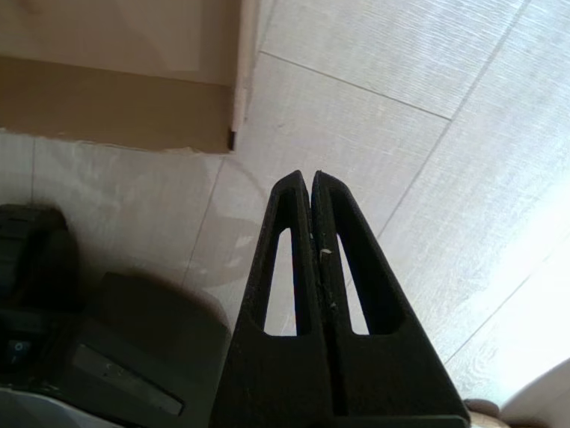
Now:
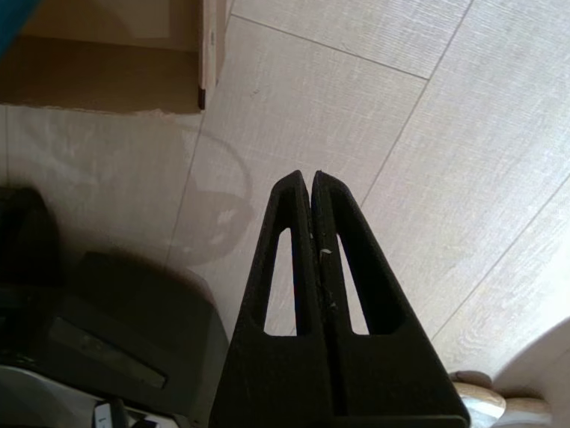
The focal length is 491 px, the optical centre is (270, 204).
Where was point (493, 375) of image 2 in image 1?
[501, 405]
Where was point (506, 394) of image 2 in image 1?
[513, 424]
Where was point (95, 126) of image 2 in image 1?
[120, 152]
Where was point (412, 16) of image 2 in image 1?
[438, 59]
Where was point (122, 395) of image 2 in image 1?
[141, 423]
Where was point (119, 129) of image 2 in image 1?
[144, 155]
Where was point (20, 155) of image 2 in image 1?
[45, 176]
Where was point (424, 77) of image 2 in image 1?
[447, 117]
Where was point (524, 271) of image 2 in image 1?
[537, 306]
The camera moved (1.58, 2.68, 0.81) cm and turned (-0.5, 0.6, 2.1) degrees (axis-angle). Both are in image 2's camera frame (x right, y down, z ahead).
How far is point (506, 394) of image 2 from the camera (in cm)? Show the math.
Same point in image 1: (513, 424)
Lens distortion: small
Without the rotation = (513, 424) rotated by (0.5, -0.6, -2.1) degrees = (513, 409)
Parallax in y = 409 - 394 = 15 px
Pixels from centre = 409 - 204 = 205 px
Depth = (focal length * move down - pixels from centre * move ahead) / parallax = (491 * 2.68 - 205 * 0.81) / 15 = (1315.88 - 166.05) / 15 = 1149.83 / 15 = 76.7 cm
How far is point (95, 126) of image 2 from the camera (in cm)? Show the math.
Same point in image 1: (120, 152)
Lens distortion: small
Without the rotation = (120, 152) rotated by (0.5, -0.6, -2.1) degrees = (112, 153)
Parallax in y = 153 - 126 = 27 px
Pixels from centre = 153 - 204 = -51 px
Depth = (focal length * move down - pixels from centre * move ahead) / parallax = (491 * 2.68 - (-51) * 0.81) / 27 = (1315.88 - (-41.31)) / 27 = 1357.19 / 27 = 50.3 cm
